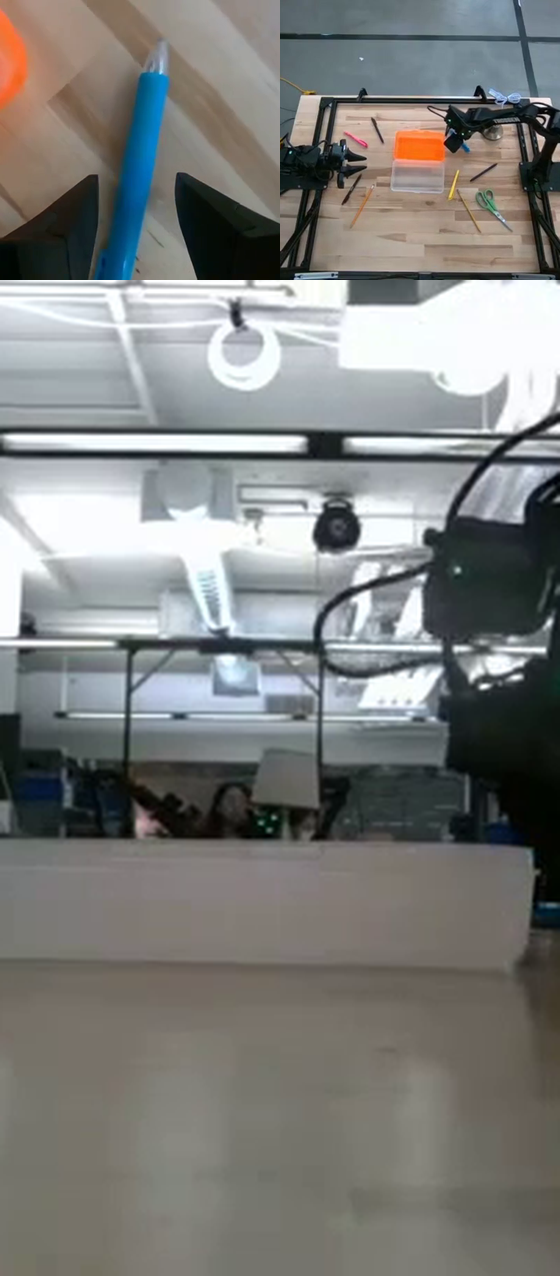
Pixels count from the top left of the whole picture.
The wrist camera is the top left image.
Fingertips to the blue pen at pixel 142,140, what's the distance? approximately 1.9 centimeters
